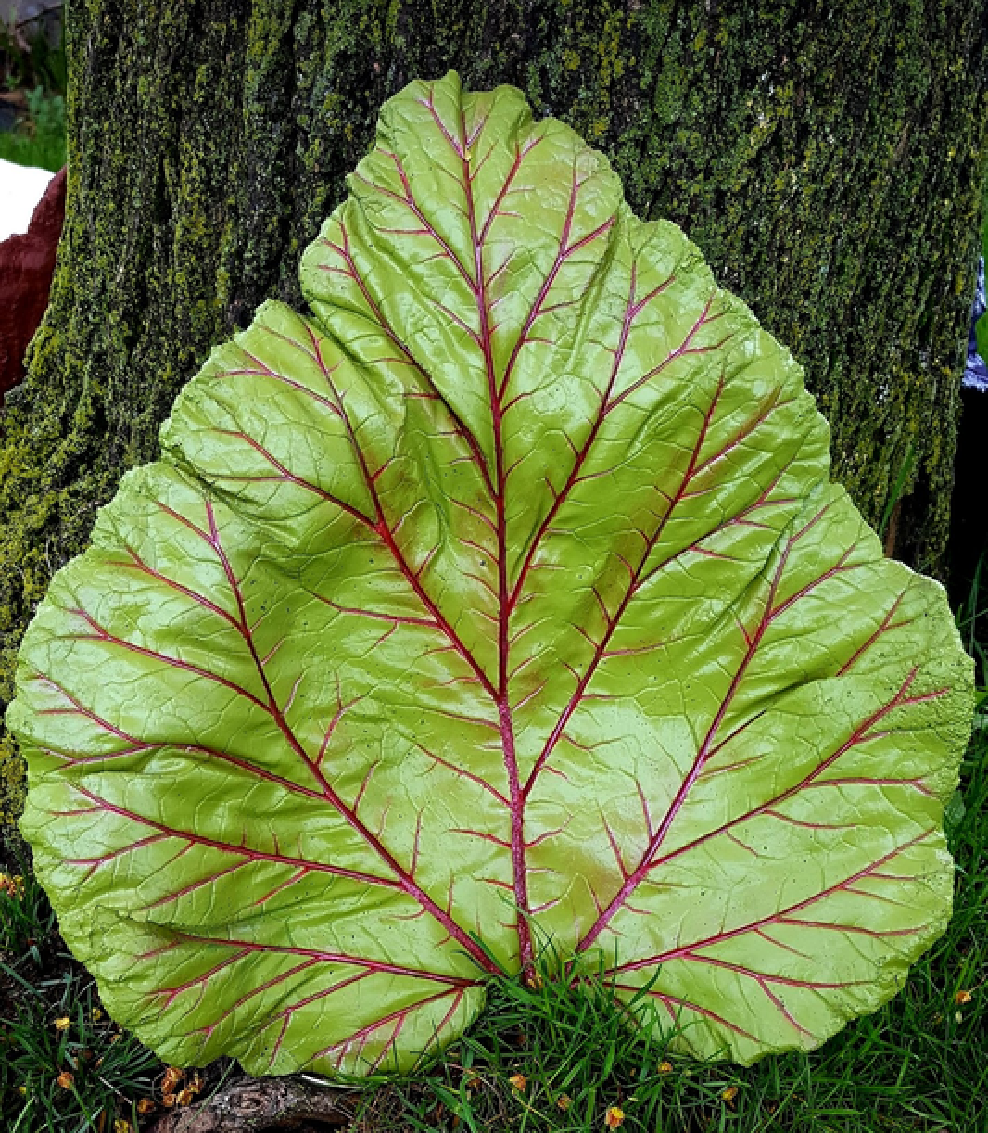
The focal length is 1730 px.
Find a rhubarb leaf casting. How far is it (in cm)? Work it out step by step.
Location: (492, 646)
Edge pixels: (202, 1061), (729, 297)
Size in pixels = sqrt((729 - 202)^2 + (1061 - 297)^2) = 928 px
True size ≈ 48.0 cm
Depth = focal length * true size / size in pixels = 1730 * 48.0 / 928 = 89.5 cm
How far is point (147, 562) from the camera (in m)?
0.872
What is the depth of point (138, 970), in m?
0.876
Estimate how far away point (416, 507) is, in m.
0.894
